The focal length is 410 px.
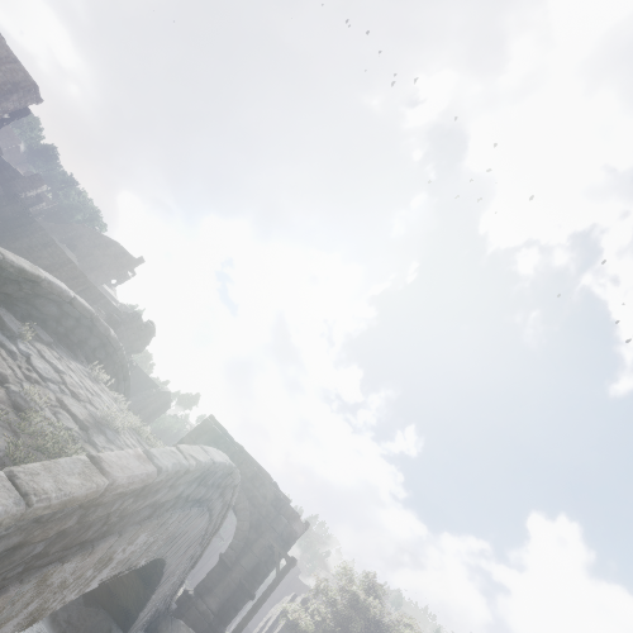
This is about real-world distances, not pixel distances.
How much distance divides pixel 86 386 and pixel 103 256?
76193 millimetres

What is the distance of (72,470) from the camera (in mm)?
3262

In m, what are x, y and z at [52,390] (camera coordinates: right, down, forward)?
(-3.25, 0.88, 5.43)

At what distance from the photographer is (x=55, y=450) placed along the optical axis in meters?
4.37

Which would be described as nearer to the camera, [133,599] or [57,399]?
[57,399]

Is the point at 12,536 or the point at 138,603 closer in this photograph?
the point at 12,536

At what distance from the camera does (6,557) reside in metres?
3.08

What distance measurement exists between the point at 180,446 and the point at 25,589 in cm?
171

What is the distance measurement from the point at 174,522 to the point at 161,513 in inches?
28.8

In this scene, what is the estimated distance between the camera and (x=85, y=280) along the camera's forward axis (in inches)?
1501

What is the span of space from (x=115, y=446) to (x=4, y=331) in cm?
214

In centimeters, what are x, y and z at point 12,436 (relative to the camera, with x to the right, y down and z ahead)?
(-282, 109, 415)

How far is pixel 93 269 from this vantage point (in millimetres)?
73042

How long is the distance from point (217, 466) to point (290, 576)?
2788 inches

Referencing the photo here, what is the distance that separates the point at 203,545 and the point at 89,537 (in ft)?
23.2

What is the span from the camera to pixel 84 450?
4892 millimetres

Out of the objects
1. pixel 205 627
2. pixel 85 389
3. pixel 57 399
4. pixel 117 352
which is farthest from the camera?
pixel 205 627

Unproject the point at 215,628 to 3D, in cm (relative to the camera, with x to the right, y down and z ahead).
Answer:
(-395, 1248, 1781)

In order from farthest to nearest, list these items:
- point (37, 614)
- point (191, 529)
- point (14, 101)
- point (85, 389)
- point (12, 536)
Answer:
point (14, 101) → point (191, 529) → point (85, 389) → point (37, 614) → point (12, 536)

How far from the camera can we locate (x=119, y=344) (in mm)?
8872

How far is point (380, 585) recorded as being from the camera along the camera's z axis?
1084 inches

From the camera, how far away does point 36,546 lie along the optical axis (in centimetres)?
331

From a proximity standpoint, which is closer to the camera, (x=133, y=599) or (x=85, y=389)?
(x=85, y=389)
